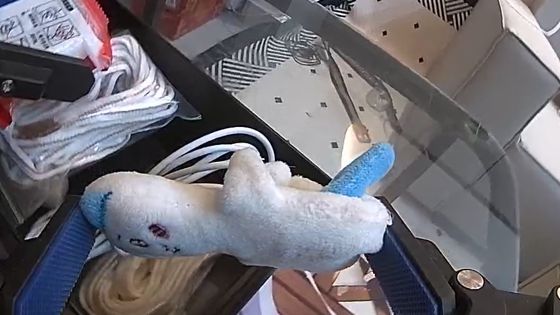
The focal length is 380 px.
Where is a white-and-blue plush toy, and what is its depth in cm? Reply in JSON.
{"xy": [270, 217], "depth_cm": 9.1}
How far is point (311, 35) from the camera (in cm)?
46.1
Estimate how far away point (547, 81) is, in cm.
57.5
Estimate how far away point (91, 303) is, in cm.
14.8
